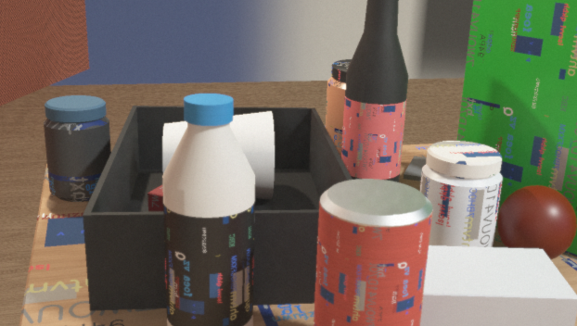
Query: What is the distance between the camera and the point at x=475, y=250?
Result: 506 mm
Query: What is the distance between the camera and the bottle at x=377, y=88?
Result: 635 mm
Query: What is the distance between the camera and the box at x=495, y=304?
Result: 445 mm
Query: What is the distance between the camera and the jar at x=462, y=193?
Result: 555 mm
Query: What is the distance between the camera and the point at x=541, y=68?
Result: 595 mm
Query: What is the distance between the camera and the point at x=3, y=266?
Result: 2406 mm
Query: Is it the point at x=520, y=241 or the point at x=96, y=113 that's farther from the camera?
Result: The point at x=96, y=113
